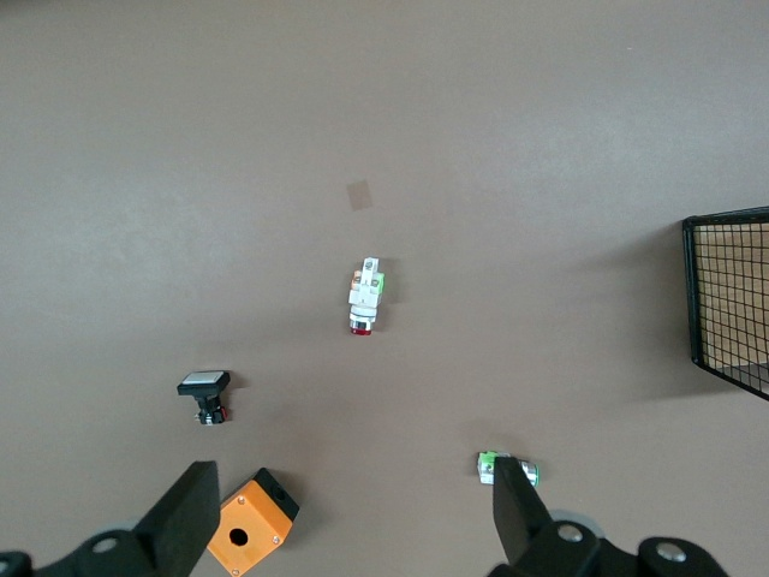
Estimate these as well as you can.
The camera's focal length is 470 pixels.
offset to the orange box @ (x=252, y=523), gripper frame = Left 14 cm / down 22 cm / forward 33 cm.
